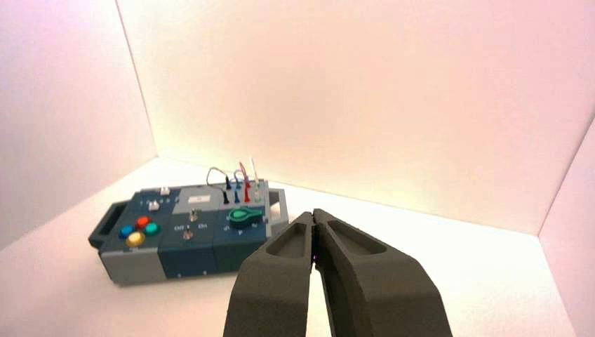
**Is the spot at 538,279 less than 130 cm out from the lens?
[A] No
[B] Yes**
B

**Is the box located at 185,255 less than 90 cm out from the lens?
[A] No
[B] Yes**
B

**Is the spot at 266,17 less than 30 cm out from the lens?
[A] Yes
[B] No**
B

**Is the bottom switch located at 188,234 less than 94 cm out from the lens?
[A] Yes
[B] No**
A

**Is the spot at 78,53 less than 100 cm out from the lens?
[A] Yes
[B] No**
A

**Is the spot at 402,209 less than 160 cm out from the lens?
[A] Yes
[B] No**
A

